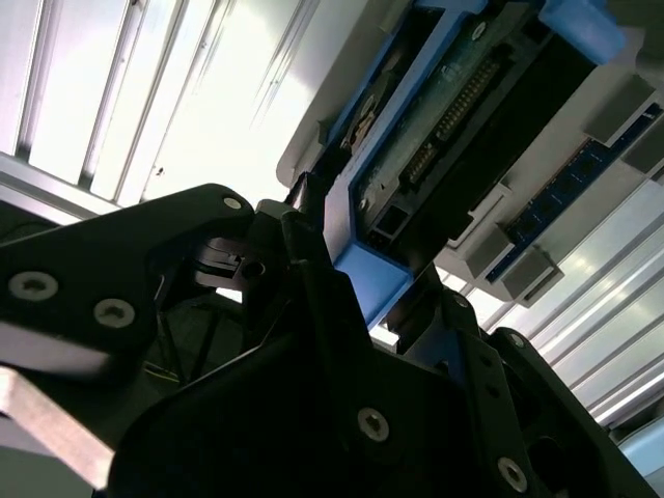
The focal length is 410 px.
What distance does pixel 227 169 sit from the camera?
0.270m

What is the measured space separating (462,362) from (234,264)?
59 millimetres

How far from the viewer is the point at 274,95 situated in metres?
0.245

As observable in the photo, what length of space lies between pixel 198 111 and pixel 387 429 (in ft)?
0.771

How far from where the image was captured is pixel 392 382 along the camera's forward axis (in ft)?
0.264

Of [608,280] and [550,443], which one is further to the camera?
[608,280]

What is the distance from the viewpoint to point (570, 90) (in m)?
0.095

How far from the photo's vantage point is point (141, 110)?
24.9cm

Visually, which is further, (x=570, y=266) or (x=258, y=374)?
(x=570, y=266)

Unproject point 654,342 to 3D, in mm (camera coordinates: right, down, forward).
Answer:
(279, 83, 350)

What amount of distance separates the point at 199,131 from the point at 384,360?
217mm

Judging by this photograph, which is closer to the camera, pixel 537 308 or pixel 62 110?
pixel 62 110

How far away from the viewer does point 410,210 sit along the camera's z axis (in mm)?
111

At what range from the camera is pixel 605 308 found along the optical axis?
331 millimetres

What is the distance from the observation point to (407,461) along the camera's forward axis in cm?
6.1

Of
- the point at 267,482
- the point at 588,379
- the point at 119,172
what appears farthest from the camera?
the point at 588,379

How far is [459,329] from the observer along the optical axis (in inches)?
4.10

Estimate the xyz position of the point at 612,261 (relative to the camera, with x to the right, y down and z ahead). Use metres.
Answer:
(0.214, 0.011, 0.308)

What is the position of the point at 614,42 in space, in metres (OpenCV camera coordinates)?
(0.056, -0.041, 0.080)

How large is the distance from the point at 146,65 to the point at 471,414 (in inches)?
9.78

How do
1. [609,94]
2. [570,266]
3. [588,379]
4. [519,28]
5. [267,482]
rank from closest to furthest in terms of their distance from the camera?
1. [267,482]
2. [519,28]
3. [609,94]
4. [570,266]
5. [588,379]

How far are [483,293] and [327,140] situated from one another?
0.585 ft

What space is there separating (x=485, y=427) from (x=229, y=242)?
0.227 ft
